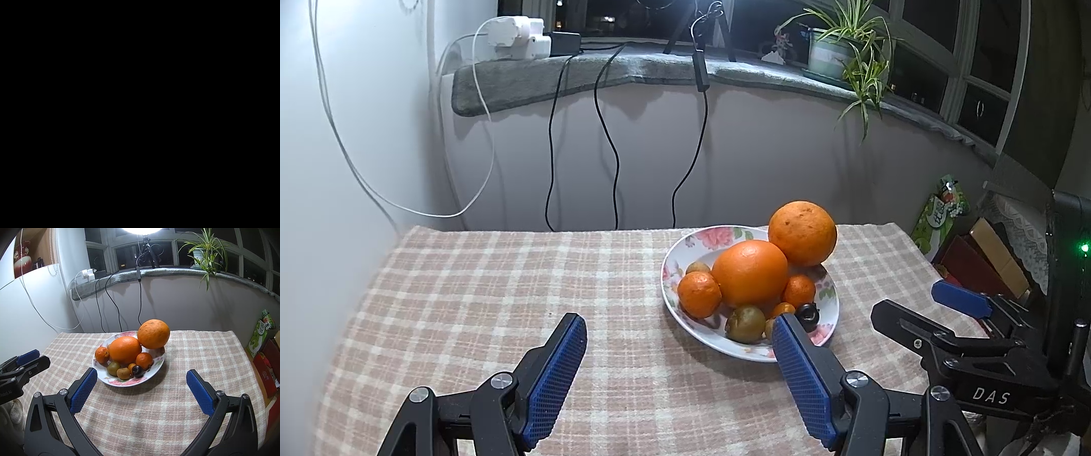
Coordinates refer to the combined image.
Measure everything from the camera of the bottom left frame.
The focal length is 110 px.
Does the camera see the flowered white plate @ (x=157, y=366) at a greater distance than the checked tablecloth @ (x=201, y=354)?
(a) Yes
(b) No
b
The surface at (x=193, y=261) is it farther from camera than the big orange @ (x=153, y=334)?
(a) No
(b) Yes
b
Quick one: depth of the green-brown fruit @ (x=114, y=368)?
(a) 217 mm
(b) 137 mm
a
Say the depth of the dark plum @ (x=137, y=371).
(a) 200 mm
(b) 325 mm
a
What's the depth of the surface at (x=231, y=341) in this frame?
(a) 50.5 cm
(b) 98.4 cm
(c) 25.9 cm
c
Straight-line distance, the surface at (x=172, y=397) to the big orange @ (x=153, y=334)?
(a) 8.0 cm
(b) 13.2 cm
b
